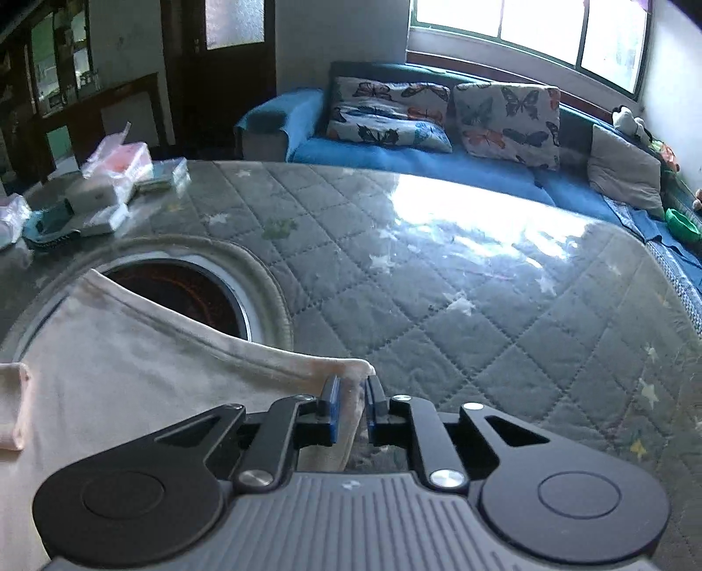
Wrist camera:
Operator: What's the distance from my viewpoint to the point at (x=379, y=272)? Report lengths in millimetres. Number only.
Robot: 268
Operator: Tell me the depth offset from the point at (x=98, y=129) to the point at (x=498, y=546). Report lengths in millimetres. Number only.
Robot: -1605
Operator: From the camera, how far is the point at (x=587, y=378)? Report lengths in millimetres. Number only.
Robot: 197
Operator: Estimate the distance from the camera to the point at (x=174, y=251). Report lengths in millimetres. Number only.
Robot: 282
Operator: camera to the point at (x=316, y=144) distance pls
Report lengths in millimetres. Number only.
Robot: 1315
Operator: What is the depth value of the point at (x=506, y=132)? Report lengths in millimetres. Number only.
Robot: 1399
